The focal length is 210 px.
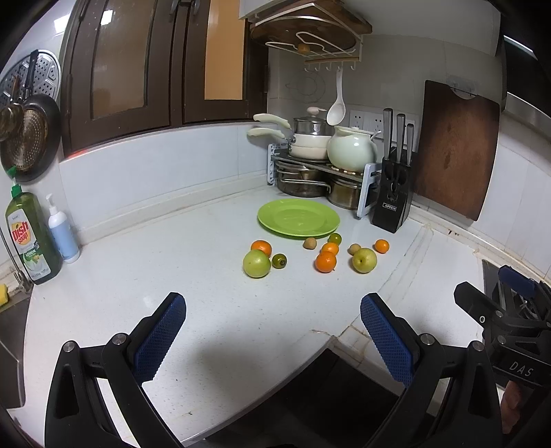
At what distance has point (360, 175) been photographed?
566 millimetres

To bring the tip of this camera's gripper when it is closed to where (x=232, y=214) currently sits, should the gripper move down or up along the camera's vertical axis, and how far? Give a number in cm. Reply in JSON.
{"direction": "up", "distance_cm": 9.0}

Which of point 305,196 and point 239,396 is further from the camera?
point 305,196

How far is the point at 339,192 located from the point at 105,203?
0.721 m

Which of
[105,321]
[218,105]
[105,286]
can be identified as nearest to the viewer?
[105,321]

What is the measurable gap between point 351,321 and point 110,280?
0.464m

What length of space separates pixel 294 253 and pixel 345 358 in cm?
24.6

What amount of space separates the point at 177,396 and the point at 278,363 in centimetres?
13.9

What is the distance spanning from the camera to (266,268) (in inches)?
14.53

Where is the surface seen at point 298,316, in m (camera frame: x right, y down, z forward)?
(0.038, 0.127, 0.306)

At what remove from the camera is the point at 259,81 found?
0.691m

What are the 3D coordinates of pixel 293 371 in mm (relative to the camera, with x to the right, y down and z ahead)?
(25, 175, 229)

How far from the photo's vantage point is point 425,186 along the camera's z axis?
54.5 cm

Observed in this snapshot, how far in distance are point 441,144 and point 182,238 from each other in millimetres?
793

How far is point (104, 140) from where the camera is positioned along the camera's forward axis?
0.429m

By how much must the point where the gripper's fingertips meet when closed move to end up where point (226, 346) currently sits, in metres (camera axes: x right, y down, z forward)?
(-0.063, 0.119, 0.127)

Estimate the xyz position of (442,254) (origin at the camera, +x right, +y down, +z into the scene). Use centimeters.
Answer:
(46.7, 5.7, 44.9)

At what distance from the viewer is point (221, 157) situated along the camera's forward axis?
0.675 m

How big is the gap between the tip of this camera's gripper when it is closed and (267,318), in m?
0.197

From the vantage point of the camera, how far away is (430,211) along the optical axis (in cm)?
58.3

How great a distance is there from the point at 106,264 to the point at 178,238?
195 millimetres

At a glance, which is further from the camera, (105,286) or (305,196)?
(305,196)

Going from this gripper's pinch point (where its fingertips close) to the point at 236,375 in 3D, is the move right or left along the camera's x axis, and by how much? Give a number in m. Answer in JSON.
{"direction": "left", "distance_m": 0.046}

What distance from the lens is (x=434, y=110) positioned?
422mm

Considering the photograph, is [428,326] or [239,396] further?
[428,326]

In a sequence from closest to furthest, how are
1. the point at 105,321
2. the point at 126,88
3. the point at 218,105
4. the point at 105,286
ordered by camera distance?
1. the point at 105,321
2. the point at 105,286
3. the point at 126,88
4. the point at 218,105

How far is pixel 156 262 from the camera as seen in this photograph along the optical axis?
1.318 ft
